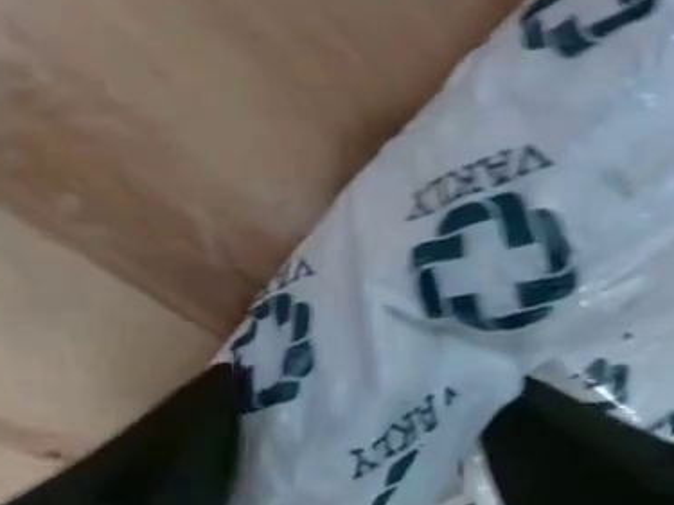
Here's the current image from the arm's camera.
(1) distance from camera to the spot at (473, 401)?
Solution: 8.8 cm
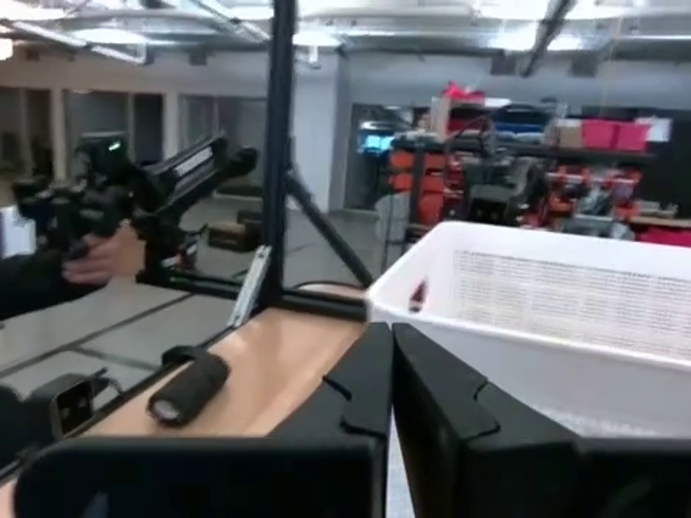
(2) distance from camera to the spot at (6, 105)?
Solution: 480.9 cm
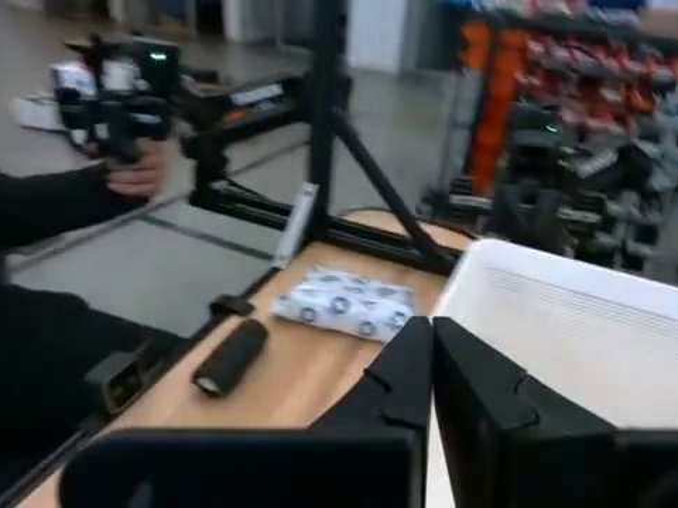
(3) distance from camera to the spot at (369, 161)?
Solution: 72.6 cm
